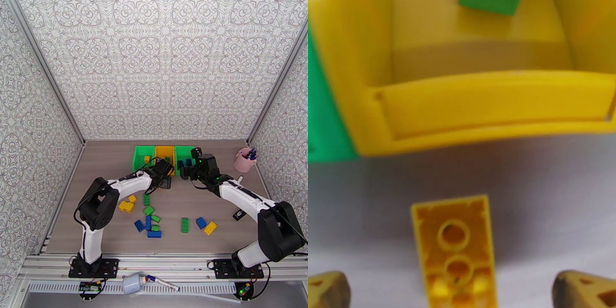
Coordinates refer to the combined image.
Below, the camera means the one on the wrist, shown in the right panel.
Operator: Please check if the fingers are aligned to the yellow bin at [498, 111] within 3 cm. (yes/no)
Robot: no
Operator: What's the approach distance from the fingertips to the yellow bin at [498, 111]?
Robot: 3.2 cm
